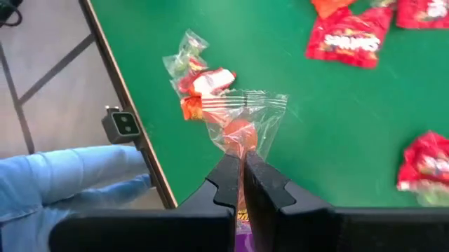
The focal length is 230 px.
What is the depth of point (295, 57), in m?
0.302
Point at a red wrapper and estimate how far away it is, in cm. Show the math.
Pixel: (348, 35)
Opposite edges: (314, 26), (383, 39)
Apparent size = sqrt((383 - 314)^2 + (39 - 26)^2) = 70 px
Physical size ≈ 7.9 cm
Distance = focal length * physical size / apparent size = 230 * 7.9 / 70 = 26.0 cm
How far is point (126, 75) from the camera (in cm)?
40.8
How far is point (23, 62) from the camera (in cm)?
192.8
